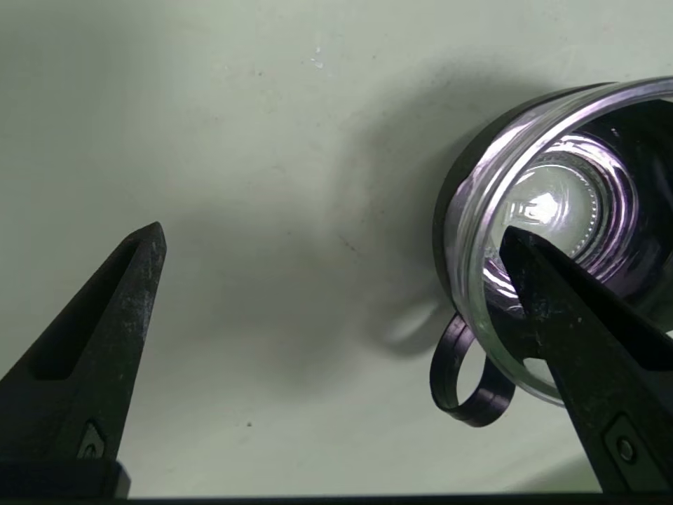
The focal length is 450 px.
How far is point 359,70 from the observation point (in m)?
0.133

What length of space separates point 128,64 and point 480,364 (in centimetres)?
15.0

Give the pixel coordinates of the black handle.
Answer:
[468,383]

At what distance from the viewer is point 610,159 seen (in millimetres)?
133

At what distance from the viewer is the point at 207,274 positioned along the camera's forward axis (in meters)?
0.149

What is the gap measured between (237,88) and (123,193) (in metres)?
0.050

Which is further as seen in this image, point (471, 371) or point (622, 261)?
point (471, 371)

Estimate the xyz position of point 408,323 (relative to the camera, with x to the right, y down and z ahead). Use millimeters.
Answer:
(24, 24, 156)

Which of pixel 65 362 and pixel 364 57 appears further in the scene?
pixel 364 57

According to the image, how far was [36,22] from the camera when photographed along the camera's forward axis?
0.412 ft

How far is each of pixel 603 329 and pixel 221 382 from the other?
0.398 feet

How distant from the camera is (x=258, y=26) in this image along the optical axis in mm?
129

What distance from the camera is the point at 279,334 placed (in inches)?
6.14

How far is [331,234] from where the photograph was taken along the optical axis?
0.147m

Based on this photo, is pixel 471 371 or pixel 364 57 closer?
pixel 364 57

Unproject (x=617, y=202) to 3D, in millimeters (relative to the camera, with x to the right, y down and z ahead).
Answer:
(82, -15, 139)

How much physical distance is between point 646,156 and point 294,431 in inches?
5.50

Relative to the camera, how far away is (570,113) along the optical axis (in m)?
0.091
